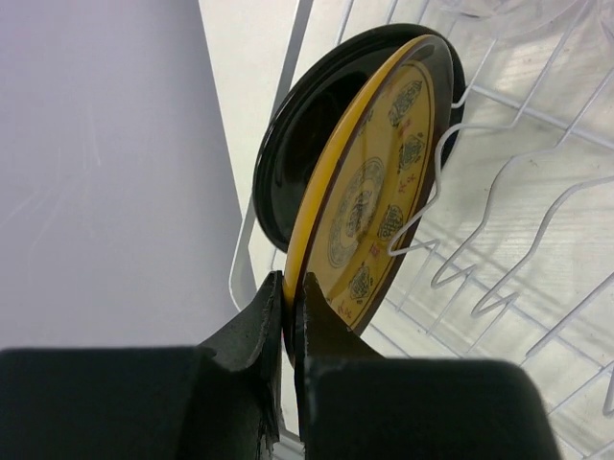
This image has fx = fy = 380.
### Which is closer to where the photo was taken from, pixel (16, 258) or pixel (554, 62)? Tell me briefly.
The nearer one is pixel (554, 62).

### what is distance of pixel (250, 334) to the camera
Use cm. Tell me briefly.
Roughly 8.3 cm from the viewpoint.

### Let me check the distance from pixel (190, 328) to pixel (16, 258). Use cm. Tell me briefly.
Roughly 18.9 cm in a straight line.

